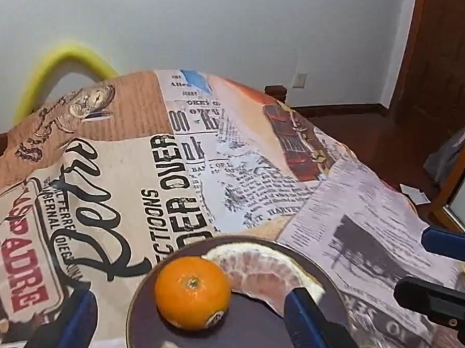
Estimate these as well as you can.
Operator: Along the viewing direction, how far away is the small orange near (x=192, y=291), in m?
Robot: Approximately 0.242 m
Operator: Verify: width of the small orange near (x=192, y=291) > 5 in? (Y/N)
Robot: N
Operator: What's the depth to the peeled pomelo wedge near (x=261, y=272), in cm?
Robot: Approximately 28.3 cm
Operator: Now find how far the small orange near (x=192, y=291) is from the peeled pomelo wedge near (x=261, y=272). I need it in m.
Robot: Approximately 0.076 m
